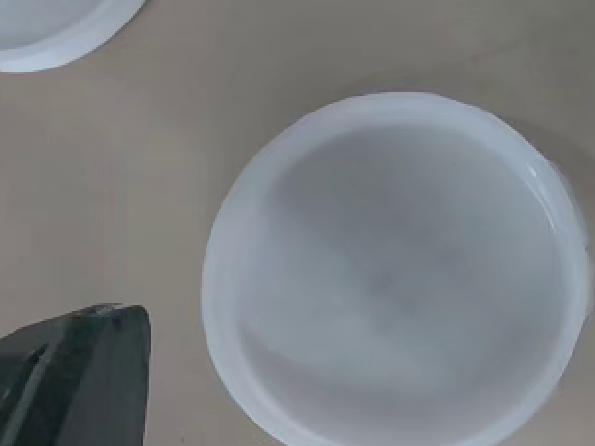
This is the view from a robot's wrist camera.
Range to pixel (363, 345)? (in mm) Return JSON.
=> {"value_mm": 117}
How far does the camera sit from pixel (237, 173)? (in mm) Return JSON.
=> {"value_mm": 136}
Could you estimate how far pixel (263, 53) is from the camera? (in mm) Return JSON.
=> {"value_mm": 143}
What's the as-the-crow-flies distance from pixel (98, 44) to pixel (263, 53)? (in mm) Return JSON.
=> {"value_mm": 35}
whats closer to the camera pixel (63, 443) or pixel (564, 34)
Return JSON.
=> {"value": "pixel (63, 443)"}
